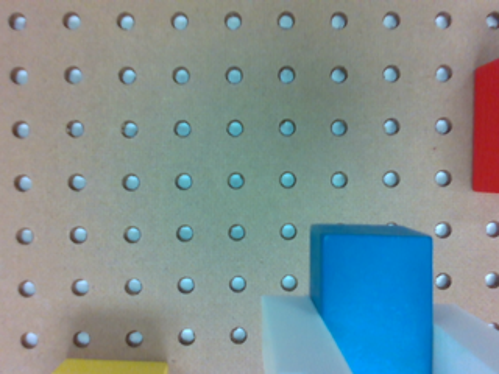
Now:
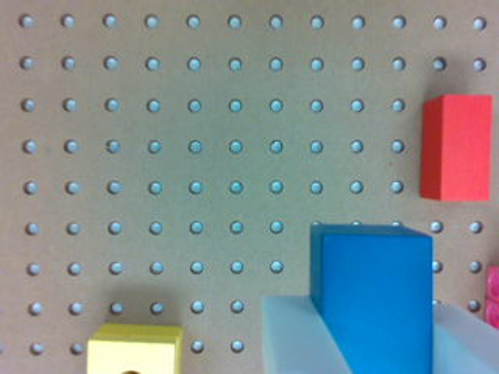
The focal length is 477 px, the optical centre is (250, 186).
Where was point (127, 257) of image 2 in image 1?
[95, 273]
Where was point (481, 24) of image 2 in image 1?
out of view
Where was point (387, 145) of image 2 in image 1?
[430, 125]
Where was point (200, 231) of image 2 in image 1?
[190, 238]
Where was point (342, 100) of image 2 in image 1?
[371, 67]
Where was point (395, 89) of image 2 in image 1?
[439, 53]
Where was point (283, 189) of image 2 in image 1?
[296, 182]
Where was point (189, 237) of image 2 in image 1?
[176, 246]
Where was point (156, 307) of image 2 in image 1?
[134, 337]
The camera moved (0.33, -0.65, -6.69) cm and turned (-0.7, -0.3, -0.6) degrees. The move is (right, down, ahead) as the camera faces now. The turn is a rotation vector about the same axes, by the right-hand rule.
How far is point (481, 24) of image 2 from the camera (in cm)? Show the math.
Match in image 1: out of view, so can't triangulate
Estimated depth ≈ 29.9 cm
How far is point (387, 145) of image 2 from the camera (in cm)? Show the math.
Match in image 1: (430, 125)
Lens distortion: small
With the camera's turn undone = (430, 125) rotated by (0.7, 0.3, 0.6) degrees = (434, 121)
Parallax in x = 434 - 387 = 47 px
Pixels from centre = 434 - 250 = 184 px
Depth = (focal length · move right - pixels from centre · move ahead) / parallax = (477 · 0.33 - 184 · (-6.69)) / 47 = (157.41 - (-1230.96)) / 47 = 1388.37 / 47 = 29.5 cm
